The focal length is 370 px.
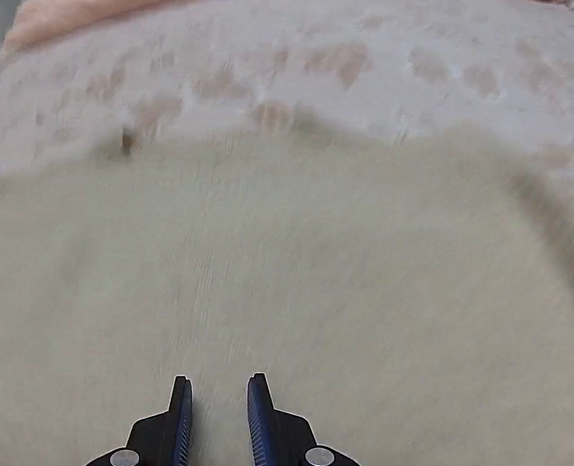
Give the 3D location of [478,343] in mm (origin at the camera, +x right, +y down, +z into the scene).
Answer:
(90, 45, 147)

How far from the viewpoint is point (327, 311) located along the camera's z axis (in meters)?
0.16

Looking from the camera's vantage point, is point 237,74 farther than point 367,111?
Yes

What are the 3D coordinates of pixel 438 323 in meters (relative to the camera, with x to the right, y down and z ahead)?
(0.071, 0.038, 0.155)

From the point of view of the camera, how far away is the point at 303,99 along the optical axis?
319mm

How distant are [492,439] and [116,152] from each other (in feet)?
1.03

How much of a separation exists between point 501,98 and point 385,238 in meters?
0.27

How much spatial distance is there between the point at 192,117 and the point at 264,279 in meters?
0.21

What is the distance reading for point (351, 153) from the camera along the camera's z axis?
247mm

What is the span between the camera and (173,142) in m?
0.28

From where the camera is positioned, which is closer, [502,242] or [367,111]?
[502,242]

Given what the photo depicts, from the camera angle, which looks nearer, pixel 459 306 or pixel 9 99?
pixel 459 306

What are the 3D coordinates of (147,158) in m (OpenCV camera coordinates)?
(-0.104, -0.060, 0.265)

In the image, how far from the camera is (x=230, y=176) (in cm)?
23.5

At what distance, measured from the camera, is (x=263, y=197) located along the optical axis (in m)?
0.22

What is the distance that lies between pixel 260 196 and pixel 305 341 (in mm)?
97

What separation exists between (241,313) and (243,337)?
12 millimetres

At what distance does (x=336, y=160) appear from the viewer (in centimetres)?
24.2

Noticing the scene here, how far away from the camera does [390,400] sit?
13.2 cm

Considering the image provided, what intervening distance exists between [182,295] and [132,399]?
0.06 metres

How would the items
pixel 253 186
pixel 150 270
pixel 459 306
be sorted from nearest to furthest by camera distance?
1. pixel 459 306
2. pixel 150 270
3. pixel 253 186

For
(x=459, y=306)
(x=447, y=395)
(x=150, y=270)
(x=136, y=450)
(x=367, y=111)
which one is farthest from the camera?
(x=367, y=111)

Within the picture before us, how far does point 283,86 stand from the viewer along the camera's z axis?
339 mm
